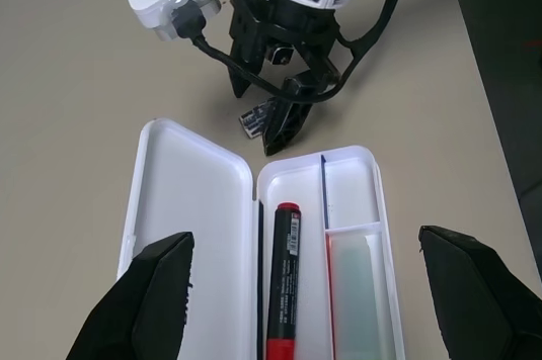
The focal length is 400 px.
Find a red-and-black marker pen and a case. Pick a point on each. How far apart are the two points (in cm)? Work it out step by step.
Red-and-black marker pen: at (283, 292), depth ≈ 25.3 cm
Case: at (192, 186), depth ≈ 25.9 cm
Offset in the image plane ≈ 8.9 cm
Depth offset = 25.9 - 25.3 = 0.6 cm
Straight-line distance = sqrt(offset in the image plane^2 + depth offset^2) = sqrt(8.9^2 + 0.6^2) = 8.9 cm
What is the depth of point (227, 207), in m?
0.276
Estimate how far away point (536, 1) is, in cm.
126.2
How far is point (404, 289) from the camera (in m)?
0.248
